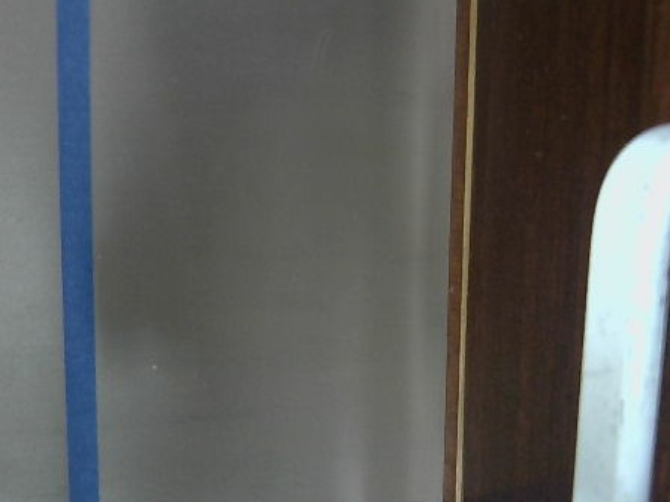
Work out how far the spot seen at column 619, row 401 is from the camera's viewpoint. 4.9 inches.
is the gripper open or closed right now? I can't tell from this view, since a pair of gripper fingers isn't clearly visible.
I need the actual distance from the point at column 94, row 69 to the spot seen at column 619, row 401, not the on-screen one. 7.5 inches.
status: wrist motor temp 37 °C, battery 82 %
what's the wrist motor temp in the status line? The wrist motor temp is 37 °C.
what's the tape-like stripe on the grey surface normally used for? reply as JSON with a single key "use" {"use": "marking lines or masking off areas on a surface"}
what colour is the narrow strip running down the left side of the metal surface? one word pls Blue
